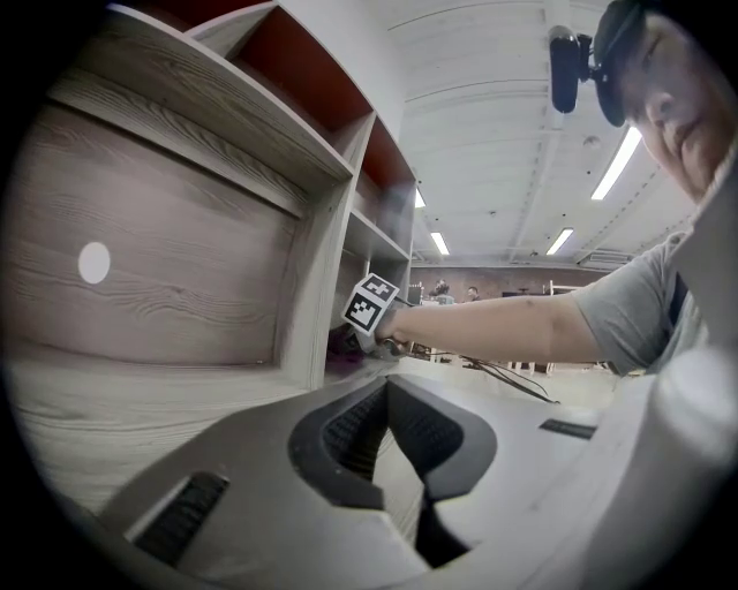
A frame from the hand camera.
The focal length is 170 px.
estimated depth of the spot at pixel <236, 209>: 21 centimeters
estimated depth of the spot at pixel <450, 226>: 365 centimeters
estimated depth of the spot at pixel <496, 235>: 359 centimeters
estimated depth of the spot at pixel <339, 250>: 24 centimeters
